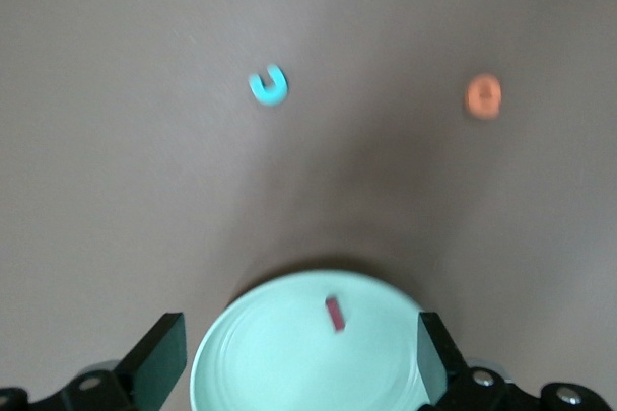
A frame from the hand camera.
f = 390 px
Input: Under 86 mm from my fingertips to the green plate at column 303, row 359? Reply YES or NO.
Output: NO.
